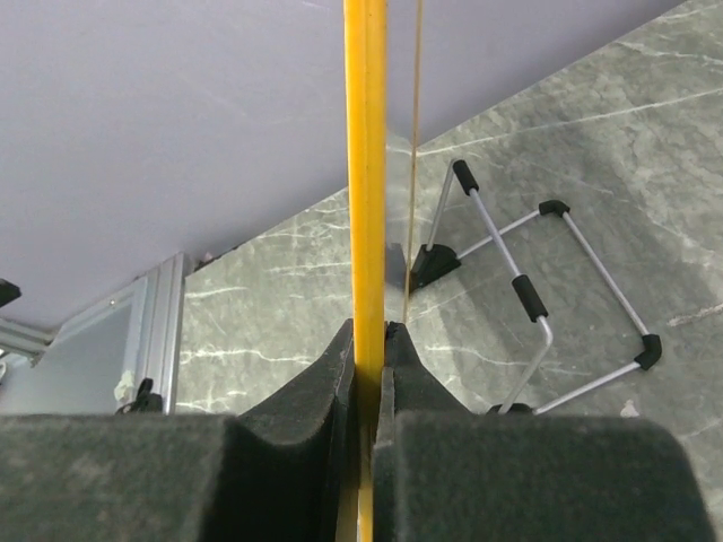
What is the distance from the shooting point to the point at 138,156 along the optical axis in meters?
0.54

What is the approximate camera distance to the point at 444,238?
45.6cm

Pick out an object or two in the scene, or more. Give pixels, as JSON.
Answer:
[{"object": "wire stand", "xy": [523, 294]}]

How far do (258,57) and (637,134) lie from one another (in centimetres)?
34.9

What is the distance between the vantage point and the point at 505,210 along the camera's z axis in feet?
1.43

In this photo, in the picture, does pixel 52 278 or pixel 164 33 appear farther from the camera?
pixel 52 278

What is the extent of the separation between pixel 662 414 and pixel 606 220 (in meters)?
0.15

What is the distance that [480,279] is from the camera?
0.42 m

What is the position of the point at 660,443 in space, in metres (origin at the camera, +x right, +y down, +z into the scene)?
(0.022, 0.013, 0.034)

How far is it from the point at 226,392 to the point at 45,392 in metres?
0.35

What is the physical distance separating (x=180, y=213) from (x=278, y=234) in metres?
0.13

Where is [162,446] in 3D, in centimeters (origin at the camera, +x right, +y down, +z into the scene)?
(-1.4, 1.2, 3.5)

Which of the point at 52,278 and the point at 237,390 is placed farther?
the point at 52,278

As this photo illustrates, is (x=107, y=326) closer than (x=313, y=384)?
No

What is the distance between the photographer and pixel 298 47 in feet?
1.53

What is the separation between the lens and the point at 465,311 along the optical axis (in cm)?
41.1

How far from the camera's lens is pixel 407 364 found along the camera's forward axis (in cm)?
10.8

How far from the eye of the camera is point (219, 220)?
0.64m
